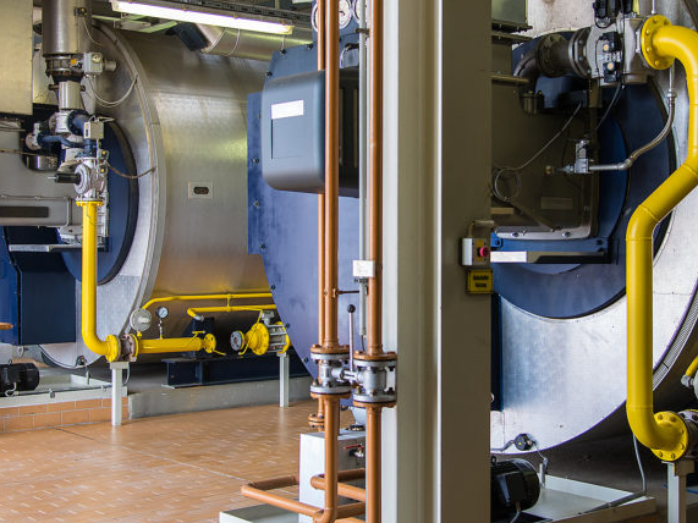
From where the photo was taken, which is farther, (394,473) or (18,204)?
(18,204)

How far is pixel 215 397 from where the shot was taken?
10.2 meters

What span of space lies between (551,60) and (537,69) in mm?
96

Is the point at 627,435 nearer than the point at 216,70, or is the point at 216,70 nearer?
the point at 627,435

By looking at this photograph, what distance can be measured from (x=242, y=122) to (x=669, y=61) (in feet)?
20.5

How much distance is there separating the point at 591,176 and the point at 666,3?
2.91 ft

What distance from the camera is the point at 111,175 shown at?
1034 cm

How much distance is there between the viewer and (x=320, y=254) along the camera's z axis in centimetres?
396

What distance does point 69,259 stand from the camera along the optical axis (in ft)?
35.0

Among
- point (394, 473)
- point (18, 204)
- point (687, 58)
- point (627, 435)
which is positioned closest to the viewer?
point (394, 473)

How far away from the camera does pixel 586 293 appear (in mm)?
5399

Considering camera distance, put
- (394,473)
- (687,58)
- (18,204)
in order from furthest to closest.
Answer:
(18,204) → (687,58) → (394,473)

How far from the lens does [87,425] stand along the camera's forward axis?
9.36 meters

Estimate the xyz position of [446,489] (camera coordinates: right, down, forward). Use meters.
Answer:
(0.33, 0.77, 3.76)

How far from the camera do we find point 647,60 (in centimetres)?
490

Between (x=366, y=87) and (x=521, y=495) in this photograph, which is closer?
(x=366, y=87)

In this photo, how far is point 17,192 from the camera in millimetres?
9546

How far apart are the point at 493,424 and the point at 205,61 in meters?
5.84

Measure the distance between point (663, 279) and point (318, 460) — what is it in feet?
5.94

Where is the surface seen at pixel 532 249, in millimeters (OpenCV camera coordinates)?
(923, -58, 5552)

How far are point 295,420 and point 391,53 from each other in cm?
606

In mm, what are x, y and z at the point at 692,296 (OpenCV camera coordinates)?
(1562, 159, 4991)

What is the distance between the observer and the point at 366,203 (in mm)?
3856
